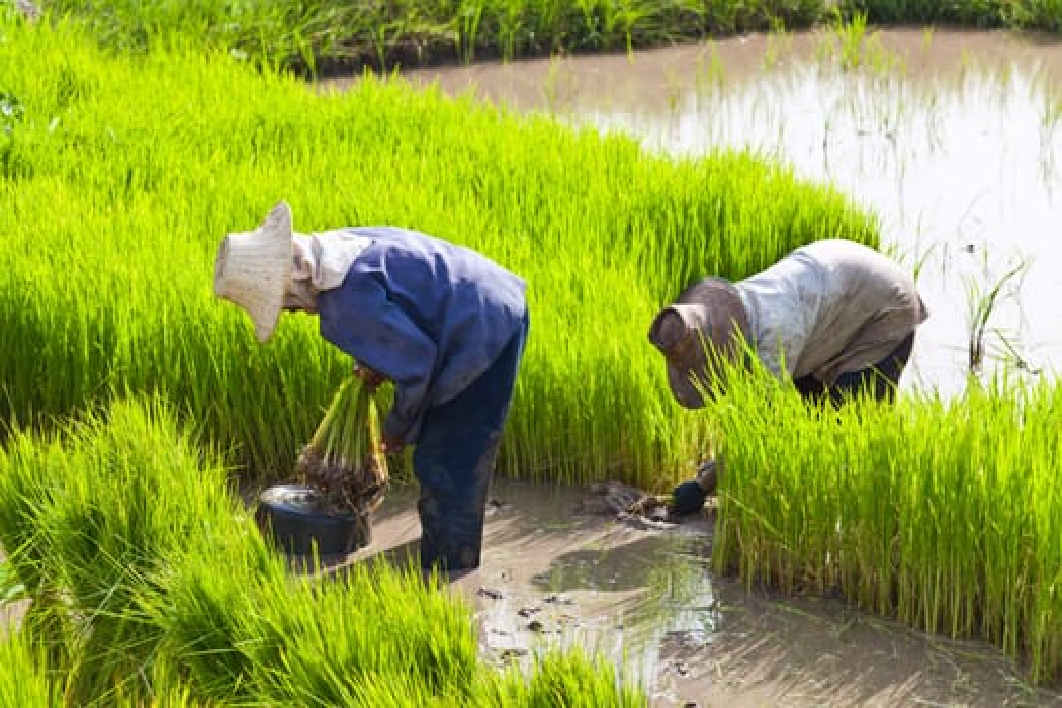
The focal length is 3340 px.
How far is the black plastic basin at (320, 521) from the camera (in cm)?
751.1
